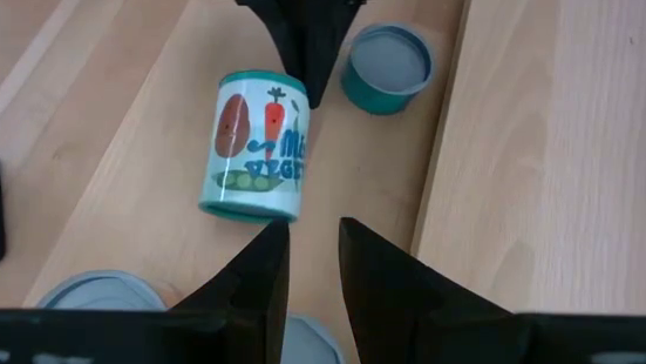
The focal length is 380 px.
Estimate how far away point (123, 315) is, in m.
0.035
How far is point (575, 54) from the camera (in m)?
0.285
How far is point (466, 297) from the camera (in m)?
0.062
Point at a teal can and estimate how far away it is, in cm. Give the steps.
Pixel: (388, 69)
Endpoints: (351, 100), (418, 34)
Size in pixels = sqrt((418 - 351)^2 + (100 - 34)^2) = 94 px
Physical size ≈ 7.3 cm
Depth = focal length * physical size / size in pixels = 380 * 7.3 / 94 = 29.5 cm
